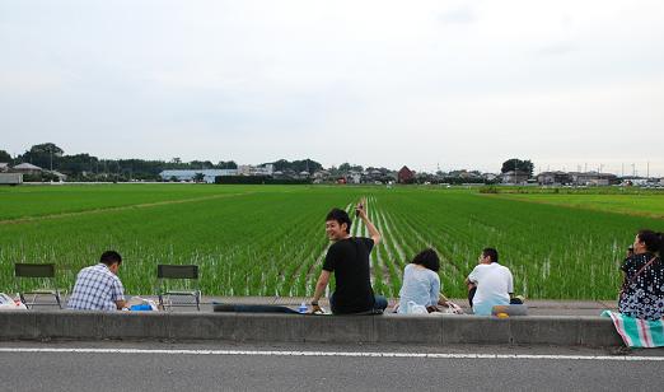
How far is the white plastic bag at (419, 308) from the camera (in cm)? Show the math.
Edges: (406, 312), (428, 312)
True size ≈ 23.6 cm
Apparent size = 428 − 406 = 22 px
Focal length ≈ 650 px
Distance = focal length × true size ÷ apparent size = 650 × 23.6 ÷ 22 = 697.3 cm
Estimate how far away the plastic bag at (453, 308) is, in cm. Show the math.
Edges: (445, 310), (464, 313)
True size ≈ 22.1 cm
Apparent size = √((464 − 445)² + (313 − 310)²) = 19 px
Distance = focal length × true size ÷ apparent size = 650 × 22.1 ÷ 19 = 756.1 cm
